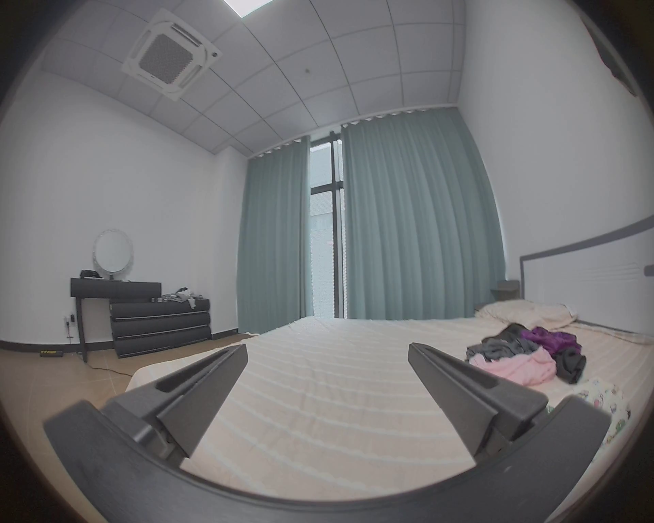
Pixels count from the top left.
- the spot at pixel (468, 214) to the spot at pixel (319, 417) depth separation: 1.12 m.
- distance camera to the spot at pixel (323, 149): 2.33 m.
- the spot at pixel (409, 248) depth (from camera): 1.67 m.
